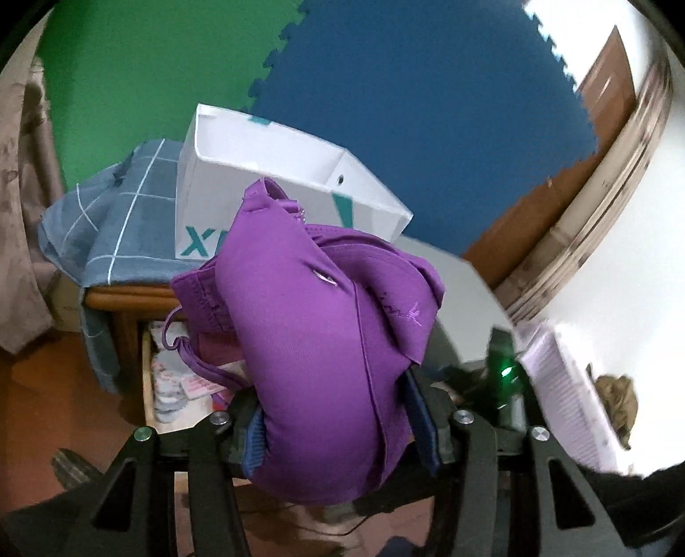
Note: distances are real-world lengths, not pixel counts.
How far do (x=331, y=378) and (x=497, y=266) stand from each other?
4.908 ft

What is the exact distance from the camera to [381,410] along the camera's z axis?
0.330 ft

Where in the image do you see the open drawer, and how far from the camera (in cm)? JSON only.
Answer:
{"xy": [168, 383], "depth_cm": 29.5}

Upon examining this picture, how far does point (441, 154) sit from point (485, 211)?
340mm

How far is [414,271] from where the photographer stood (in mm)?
127

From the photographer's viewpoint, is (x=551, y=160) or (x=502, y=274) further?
(x=502, y=274)

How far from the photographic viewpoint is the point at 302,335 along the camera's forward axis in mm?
93

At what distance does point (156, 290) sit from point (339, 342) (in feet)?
0.70

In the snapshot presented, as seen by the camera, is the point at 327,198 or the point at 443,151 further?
the point at 443,151

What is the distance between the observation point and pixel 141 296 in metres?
0.21

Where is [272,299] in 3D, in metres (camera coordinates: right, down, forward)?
(-0.025, 0.007, 0.093)

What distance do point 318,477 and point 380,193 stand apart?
15.43 inches

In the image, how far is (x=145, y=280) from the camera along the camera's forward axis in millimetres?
206

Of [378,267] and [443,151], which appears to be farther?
[443,151]

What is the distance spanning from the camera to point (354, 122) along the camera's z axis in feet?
1.93

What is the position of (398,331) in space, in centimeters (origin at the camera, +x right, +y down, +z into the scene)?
(2.4, 2.3, 11.4)

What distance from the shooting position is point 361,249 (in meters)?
0.12

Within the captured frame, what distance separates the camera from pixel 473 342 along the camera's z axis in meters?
0.53
